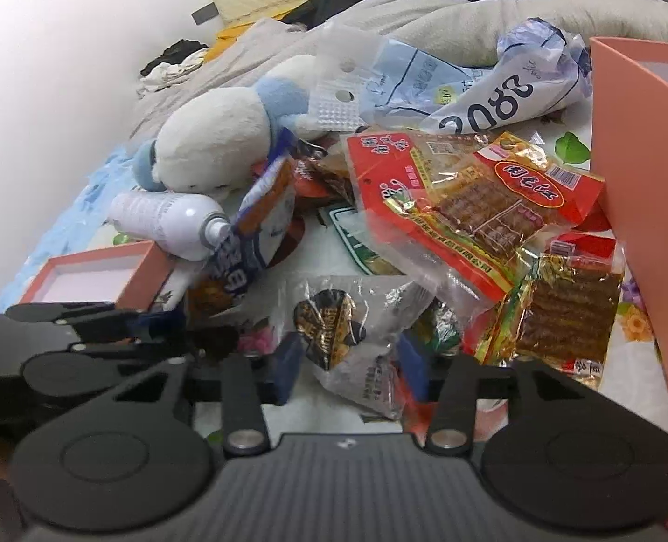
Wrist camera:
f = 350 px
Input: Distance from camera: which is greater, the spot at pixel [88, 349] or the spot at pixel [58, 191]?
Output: spot at pixel [58, 191]
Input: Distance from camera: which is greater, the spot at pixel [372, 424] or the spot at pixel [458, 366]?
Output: spot at pixel [372, 424]
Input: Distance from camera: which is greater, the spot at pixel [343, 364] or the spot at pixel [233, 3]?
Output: spot at pixel [233, 3]
